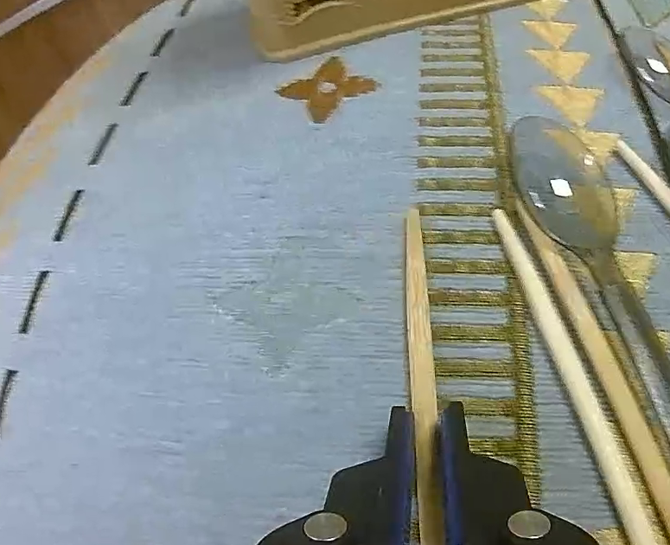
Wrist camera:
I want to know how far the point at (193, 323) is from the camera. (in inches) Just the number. 6
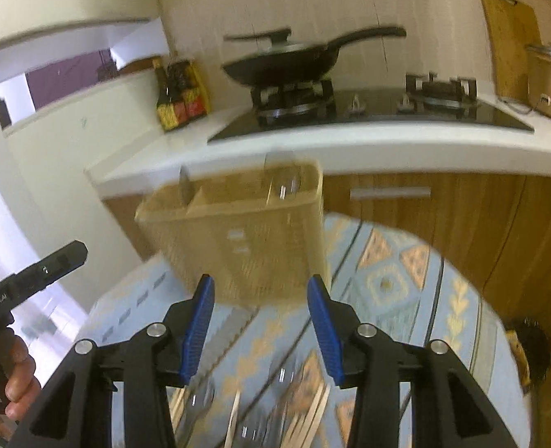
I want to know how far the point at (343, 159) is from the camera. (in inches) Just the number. 15
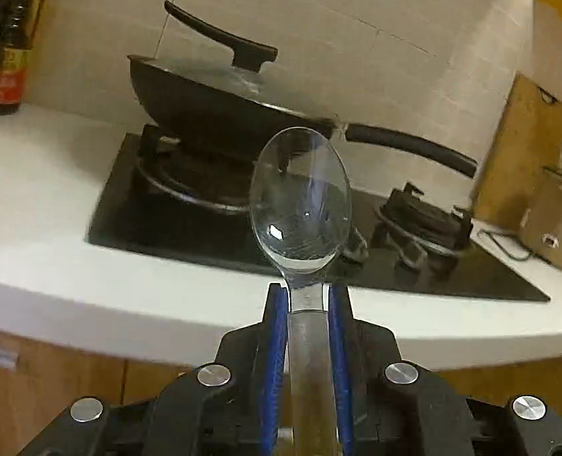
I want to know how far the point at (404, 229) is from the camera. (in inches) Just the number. 28
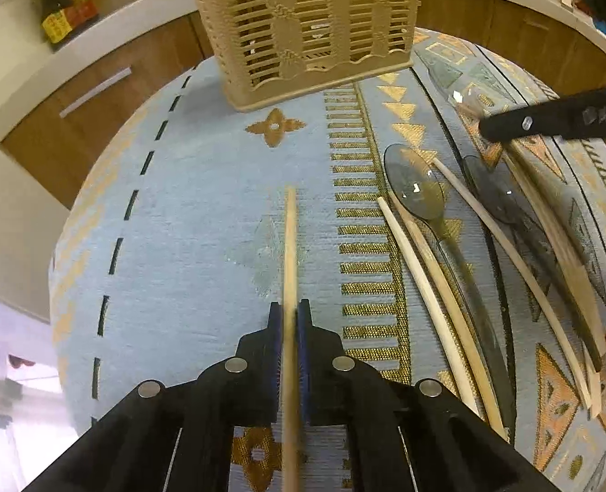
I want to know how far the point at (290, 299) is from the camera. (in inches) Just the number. 5
